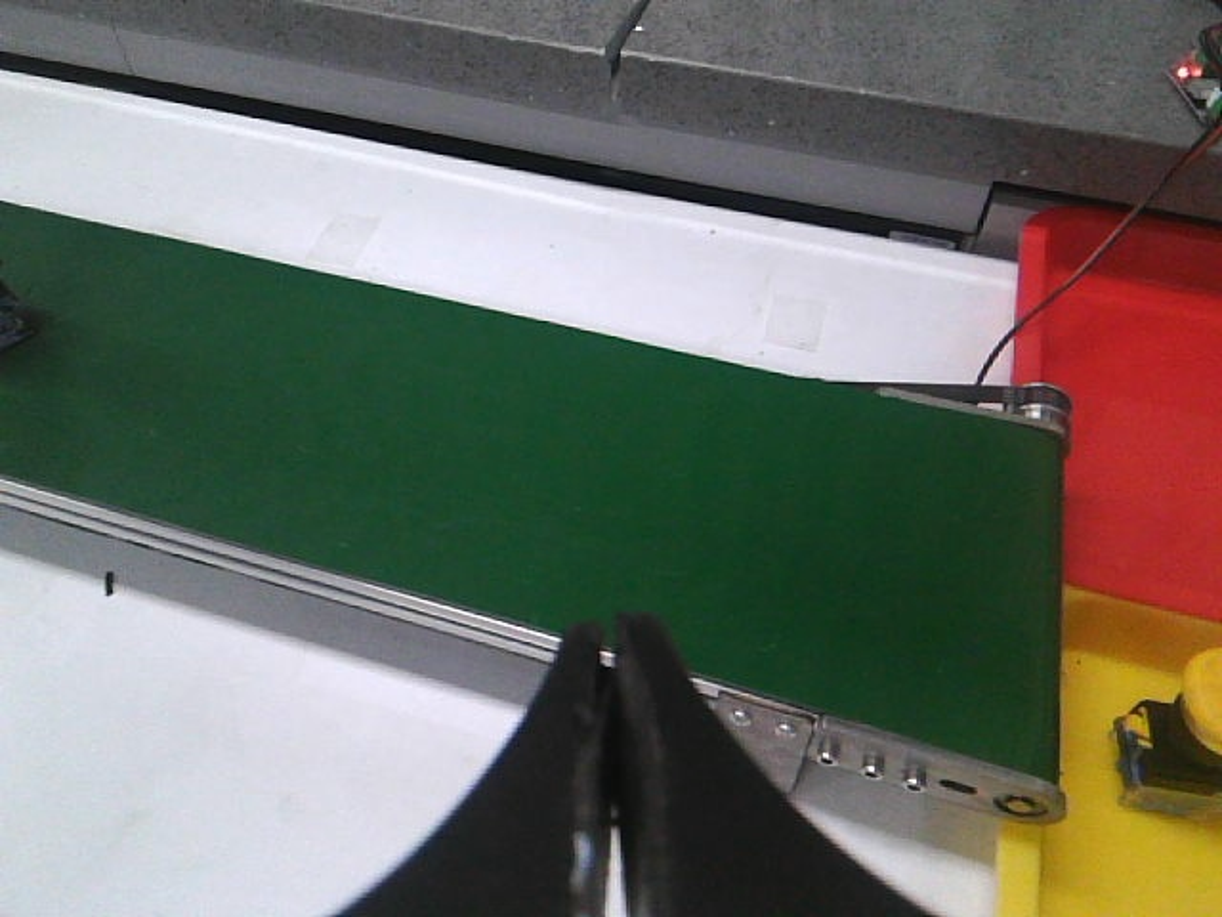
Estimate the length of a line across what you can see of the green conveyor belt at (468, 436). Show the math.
True size ~ 44.7 cm
Edge pixels: (43, 312), (1059, 609)
Apparent size = sqrt((1059 - 43)**2 + (609 - 312)**2) = 1059 px
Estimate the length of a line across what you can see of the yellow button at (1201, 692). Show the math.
True size ~ 2.9 cm
Edge pixels: (1201, 654), (1201, 742)
Apparent size = 742 - 654 = 88 px
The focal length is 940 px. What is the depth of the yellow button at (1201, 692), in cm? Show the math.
Depth = focal length * true size / apparent size = 940 * 2.9 / 88 = 31.0 cm
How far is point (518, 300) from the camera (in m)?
0.547
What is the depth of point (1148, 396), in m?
0.491
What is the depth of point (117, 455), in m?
0.383
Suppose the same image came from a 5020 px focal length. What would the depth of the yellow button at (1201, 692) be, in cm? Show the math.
Depth = focal length * true size / apparent size = 5020 * 2.9 / 88 = 165.4 cm
